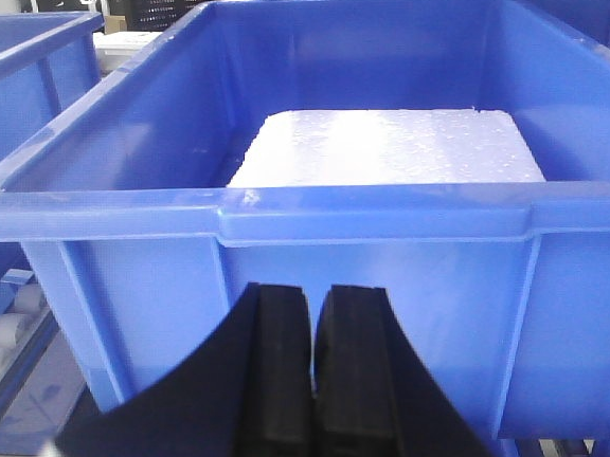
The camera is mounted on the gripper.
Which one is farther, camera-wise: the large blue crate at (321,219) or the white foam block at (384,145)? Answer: the white foam block
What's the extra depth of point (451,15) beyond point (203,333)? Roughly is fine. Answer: 0.32 m
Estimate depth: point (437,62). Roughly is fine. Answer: 0.62 m
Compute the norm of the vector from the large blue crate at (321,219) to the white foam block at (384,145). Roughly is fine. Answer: 0.27 m
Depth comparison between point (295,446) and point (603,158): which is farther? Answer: point (603,158)
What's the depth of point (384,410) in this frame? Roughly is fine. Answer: 0.08 m
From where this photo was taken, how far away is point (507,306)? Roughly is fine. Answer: 0.25 m
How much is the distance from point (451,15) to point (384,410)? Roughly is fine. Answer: 0.60 m
